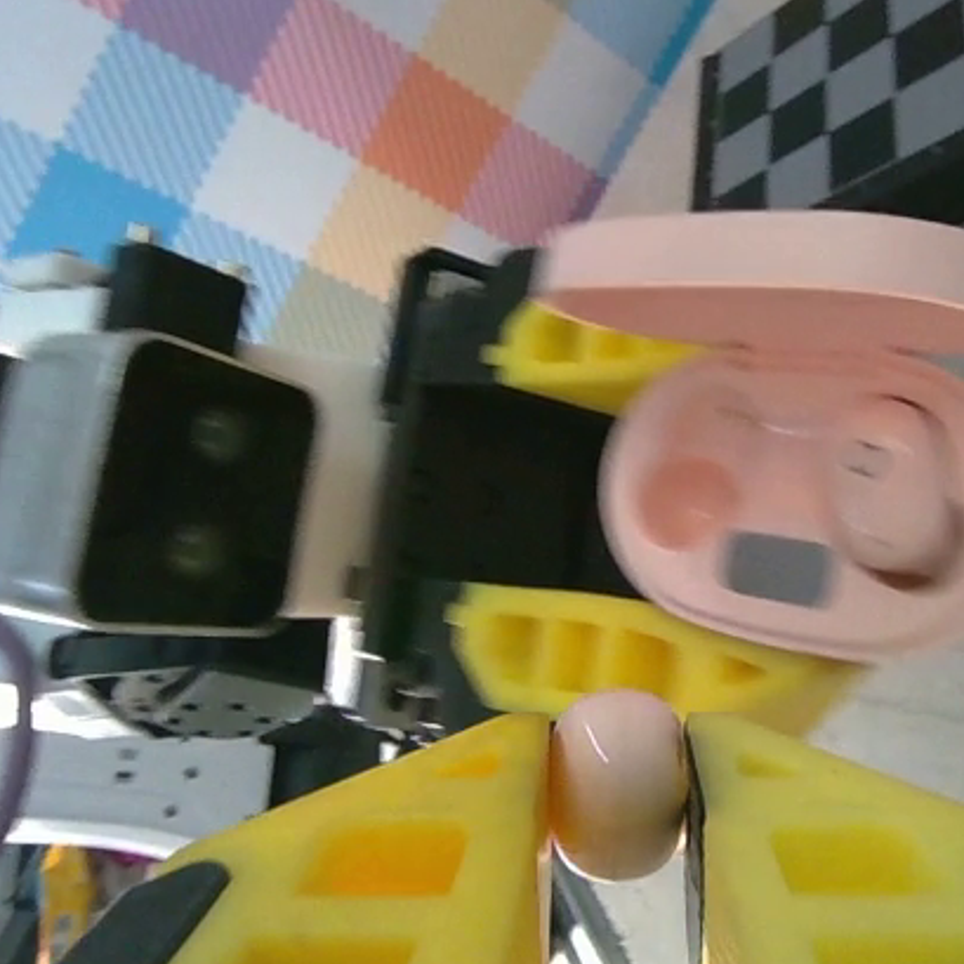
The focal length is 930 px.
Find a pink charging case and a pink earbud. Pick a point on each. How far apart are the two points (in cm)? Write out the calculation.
Pink charging case: at (816, 309), depth ≈ 10.3 cm
Pink earbud: at (889, 479), depth ≈ 11.2 cm
Difference across the image ≈ 2.2 cm
Depth difference = 11.2 - 10.3 = 0.9 cm
Straight-line distance = sqrt(difference across the image^2 + depth difference^2) = sqrt(2.2^2 + 0.9^2) = 2.4 cm
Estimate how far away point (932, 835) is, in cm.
6.6
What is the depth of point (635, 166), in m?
0.70
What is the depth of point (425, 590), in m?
0.17
